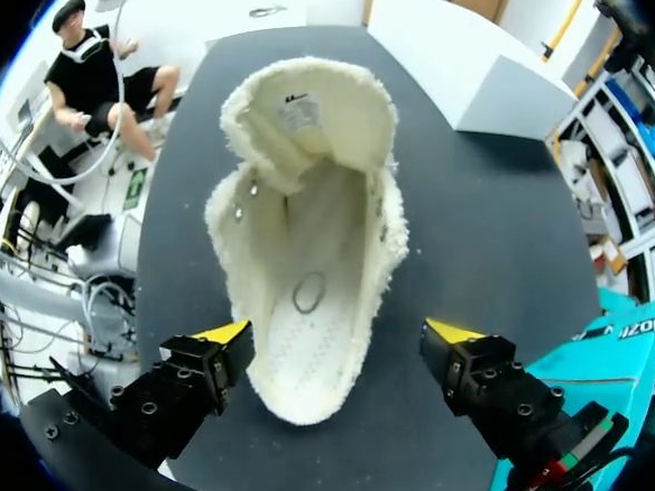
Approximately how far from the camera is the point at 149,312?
6.85 inches

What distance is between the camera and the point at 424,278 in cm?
20.0

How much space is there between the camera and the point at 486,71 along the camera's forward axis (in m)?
0.171

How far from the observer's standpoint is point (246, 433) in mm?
147

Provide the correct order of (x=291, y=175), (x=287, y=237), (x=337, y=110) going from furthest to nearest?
1. (x=287, y=237)
2. (x=291, y=175)
3. (x=337, y=110)

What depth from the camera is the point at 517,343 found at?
17.9 cm

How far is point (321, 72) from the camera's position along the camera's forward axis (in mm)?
91

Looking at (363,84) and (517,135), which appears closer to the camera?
(363,84)

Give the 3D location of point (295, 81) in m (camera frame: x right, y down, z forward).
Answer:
(-0.017, -0.081, 0.097)

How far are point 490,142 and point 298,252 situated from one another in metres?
0.322

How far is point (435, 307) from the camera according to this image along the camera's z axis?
191 millimetres

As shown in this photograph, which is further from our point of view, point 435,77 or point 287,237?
point 435,77

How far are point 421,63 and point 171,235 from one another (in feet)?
1.388

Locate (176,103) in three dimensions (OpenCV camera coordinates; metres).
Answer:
(-1.113, -1.012, 1.234)

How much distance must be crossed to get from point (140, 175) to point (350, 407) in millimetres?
1608

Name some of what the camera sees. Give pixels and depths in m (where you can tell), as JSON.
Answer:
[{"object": "teal box", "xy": [609, 344]}, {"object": "fleecy shoe", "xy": [306, 221], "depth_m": 0.200}]

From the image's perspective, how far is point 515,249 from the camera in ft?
0.708

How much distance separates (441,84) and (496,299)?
0.299 metres
